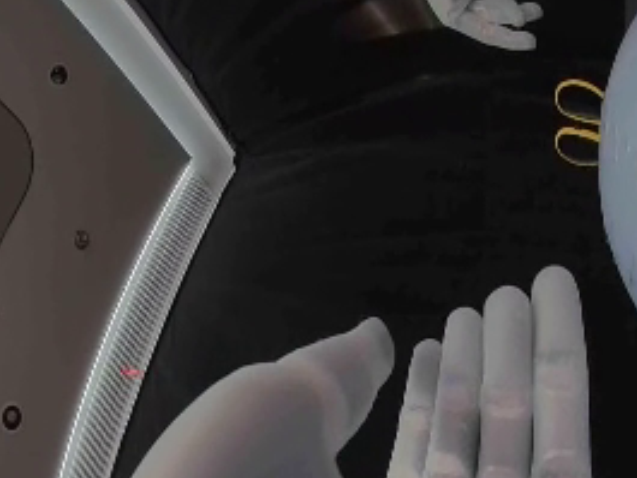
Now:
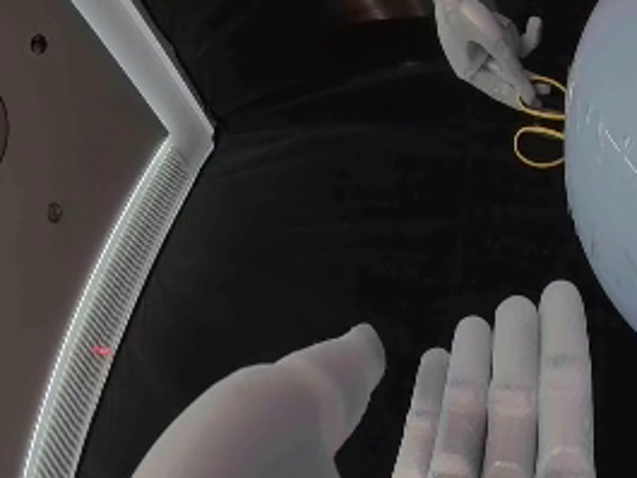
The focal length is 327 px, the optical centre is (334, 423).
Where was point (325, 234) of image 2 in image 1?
[350, 252]
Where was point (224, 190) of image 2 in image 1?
[248, 212]
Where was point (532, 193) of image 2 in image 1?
[563, 202]
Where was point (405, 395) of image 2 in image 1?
hidden
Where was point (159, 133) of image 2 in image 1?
[182, 158]
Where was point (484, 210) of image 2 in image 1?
[508, 221]
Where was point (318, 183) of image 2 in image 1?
[341, 202]
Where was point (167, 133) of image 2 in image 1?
[189, 158]
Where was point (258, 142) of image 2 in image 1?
[279, 163]
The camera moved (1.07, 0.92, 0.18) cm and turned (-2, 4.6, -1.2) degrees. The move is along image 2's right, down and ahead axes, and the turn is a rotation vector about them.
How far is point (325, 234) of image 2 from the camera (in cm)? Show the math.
In image 1: (350, 252)
Lens distortion: too large to triangulate
Estimated depth ≈ 89.8 cm
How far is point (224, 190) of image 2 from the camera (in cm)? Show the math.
In image 1: (248, 212)
Lens distortion: too large to triangulate
Estimated depth ≈ 117.7 cm
